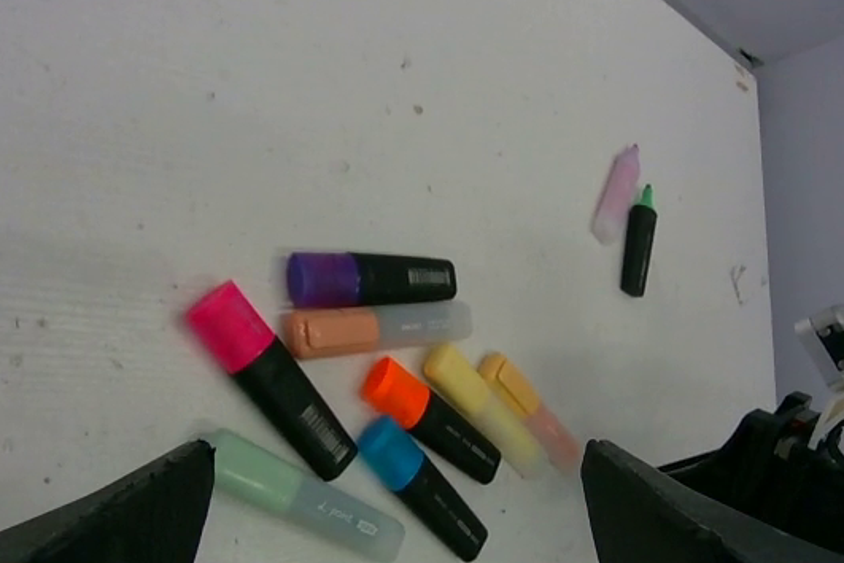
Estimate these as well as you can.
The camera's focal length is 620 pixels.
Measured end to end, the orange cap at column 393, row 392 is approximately 36 millimeters.
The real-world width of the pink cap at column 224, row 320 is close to 33 millimeters.
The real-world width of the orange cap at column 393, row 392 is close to 25 millimeters.
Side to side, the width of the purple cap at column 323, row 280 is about 35 millimeters.
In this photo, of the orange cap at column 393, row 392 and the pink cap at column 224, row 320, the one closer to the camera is the pink cap.
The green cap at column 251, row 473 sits 265 millimeters from the camera.
